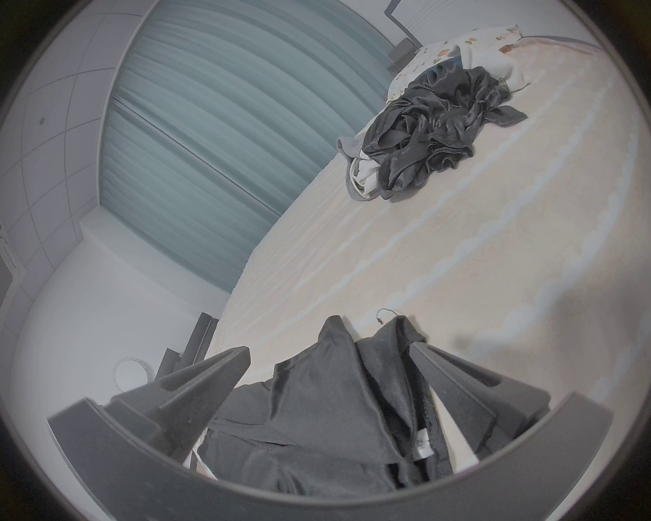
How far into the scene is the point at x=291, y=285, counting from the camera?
The depth is 403 mm.
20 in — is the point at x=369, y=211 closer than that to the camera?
yep
